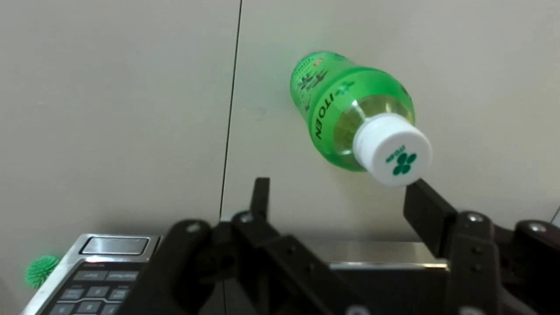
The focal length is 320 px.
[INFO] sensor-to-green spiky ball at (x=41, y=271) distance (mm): 399
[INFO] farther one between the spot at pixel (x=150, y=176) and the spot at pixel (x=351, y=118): spot at pixel (x=150, y=176)
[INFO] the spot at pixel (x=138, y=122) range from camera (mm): 352
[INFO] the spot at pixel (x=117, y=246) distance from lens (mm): 358
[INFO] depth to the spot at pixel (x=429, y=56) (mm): 342
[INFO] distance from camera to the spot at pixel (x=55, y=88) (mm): 331
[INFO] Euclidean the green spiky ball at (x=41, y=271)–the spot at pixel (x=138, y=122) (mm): 234
